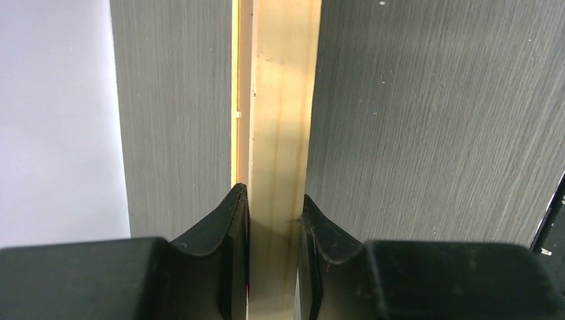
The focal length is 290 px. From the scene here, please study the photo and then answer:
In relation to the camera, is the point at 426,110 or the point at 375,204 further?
the point at 375,204

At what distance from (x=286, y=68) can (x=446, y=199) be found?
0.959 ft

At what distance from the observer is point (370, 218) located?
14.38 inches

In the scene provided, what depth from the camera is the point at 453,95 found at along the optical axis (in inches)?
11.23

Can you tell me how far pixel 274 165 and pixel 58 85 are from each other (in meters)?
0.614

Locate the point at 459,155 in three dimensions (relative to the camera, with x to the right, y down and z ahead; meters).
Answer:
(0.183, -0.006, 0.296)

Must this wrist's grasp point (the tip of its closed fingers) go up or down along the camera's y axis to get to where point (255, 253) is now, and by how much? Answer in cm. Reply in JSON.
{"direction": "down", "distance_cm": 1.8}

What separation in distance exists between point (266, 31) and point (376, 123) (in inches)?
10.67

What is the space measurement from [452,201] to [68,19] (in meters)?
0.680

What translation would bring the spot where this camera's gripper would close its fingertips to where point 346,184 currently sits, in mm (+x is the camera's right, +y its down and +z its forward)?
(86, 12, 222)

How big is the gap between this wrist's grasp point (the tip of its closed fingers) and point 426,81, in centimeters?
23.3

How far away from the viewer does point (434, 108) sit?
0.298 m

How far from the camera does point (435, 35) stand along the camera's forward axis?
0.923ft

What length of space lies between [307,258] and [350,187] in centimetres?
29.2

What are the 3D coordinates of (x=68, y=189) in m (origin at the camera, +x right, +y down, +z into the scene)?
(-0.446, 0.059, 0.594)

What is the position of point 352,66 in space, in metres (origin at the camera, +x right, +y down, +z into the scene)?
(0.080, -0.109, 0.331)

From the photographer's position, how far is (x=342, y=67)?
337mm

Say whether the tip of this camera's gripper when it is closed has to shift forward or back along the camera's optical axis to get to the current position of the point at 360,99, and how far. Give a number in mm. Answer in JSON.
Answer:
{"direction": "forward", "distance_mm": 186}

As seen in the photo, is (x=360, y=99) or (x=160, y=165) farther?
(x=160, y=165)

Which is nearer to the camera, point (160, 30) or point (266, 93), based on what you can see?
point (266, 93)

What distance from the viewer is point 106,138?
63.1 centimetres

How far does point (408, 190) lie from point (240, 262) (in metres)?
0.288

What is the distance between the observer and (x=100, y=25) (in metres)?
0.558

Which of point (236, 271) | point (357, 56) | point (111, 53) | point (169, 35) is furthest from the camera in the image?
point (111, 53)

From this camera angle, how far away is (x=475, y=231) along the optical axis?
0.999ft

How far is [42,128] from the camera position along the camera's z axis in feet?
1.733

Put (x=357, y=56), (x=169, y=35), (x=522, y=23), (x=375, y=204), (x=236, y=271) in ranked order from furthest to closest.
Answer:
1. (x=169, y=35)
2. (x=375, y=204)
3. (x=357, y=56)
4. (x=522, y=23)
5. (x=236, y=271)
